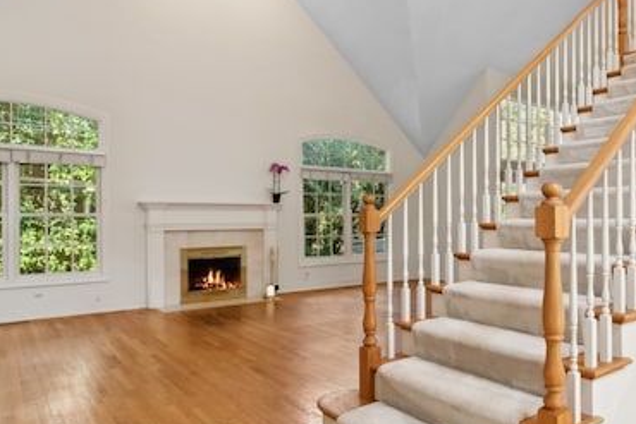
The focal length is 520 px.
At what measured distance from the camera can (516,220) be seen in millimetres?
3336

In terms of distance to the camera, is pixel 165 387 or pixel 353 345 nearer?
pixel 165 387

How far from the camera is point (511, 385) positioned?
2.29 metres

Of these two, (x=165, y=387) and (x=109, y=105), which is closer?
(x=165, y=387)

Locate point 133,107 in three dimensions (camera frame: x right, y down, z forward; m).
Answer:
(-2.27, -1.33, 7.08)

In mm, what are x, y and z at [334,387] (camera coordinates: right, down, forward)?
(135, 1227, 3680)

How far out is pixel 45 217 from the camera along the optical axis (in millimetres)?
6739

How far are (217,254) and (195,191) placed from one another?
0.91 meters

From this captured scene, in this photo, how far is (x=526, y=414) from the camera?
2.00m

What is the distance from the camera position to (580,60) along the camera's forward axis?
4.38 meters

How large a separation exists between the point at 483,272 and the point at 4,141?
5783 millimetres

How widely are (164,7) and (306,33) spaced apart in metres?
2.10

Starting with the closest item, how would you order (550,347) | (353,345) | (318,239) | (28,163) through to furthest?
1. (550,347)
2. (353,345)
3. (28,163)
4. (318,239)

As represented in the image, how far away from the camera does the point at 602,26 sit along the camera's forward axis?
4535 millimetres

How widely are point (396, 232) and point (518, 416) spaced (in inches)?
312

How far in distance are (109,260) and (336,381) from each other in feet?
13.6

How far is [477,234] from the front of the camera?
3444 mm

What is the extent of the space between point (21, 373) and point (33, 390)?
1.73 feet

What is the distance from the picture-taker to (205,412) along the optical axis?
3330mm

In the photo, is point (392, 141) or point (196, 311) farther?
point (392, 141)

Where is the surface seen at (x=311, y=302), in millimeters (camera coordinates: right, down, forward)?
(-37, 1231, 7153)

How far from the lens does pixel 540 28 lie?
7.41 metres

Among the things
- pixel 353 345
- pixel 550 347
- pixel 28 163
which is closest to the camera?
pixel 550 347
